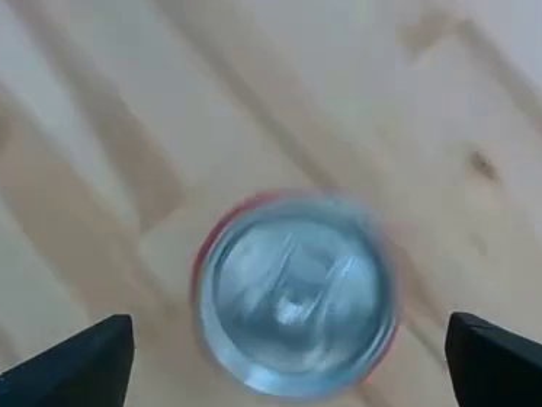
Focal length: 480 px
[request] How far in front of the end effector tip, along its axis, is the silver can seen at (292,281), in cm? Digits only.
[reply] 2.4
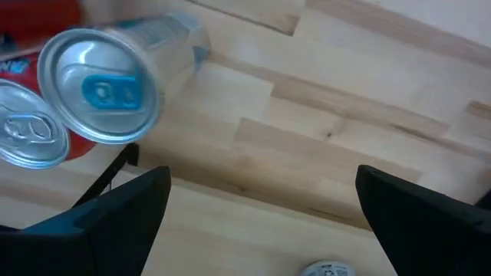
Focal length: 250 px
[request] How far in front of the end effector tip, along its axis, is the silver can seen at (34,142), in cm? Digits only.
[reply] 3.1
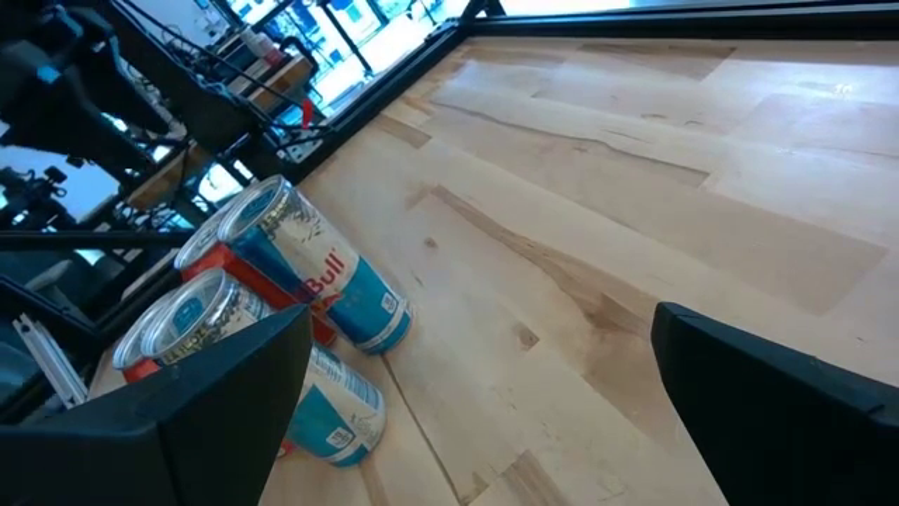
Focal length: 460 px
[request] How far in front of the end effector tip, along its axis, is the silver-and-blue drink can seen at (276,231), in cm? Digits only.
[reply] 14.9
